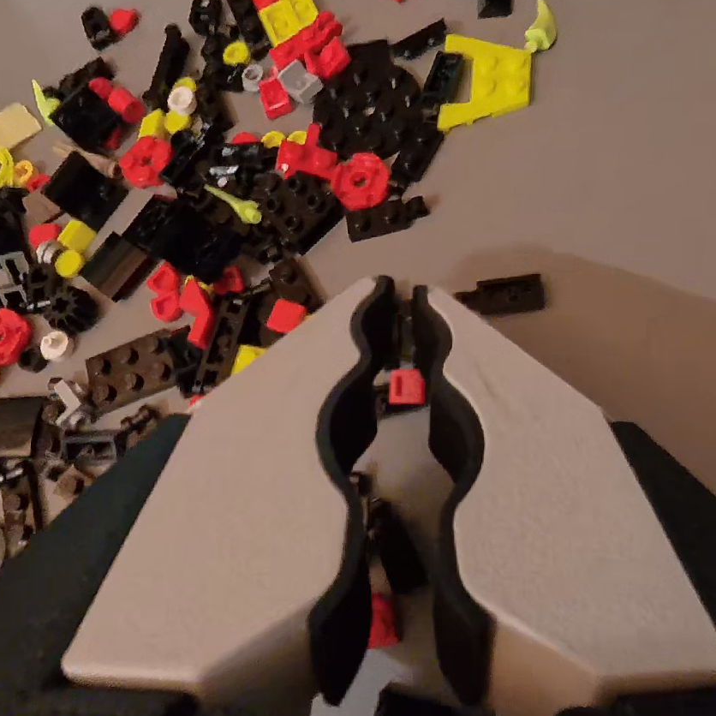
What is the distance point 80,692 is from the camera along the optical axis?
6.6 cm

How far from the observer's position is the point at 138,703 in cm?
6.4

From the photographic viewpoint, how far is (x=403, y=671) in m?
0.152

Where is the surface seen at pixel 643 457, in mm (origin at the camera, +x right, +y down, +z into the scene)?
(37, 13, 87)

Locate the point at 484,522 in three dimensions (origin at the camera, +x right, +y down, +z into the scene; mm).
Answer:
(15, 19, 79)

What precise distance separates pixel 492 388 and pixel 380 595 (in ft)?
0.238

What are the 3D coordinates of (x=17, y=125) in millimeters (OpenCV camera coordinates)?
(-107, -74, 231)

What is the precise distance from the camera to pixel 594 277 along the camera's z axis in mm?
168

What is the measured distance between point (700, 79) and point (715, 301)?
6.4cm

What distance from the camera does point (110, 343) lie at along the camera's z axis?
0.648ft

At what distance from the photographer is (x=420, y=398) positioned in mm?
164

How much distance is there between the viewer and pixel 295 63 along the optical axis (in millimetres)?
203

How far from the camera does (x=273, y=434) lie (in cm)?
9.4

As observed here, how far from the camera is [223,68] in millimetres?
214
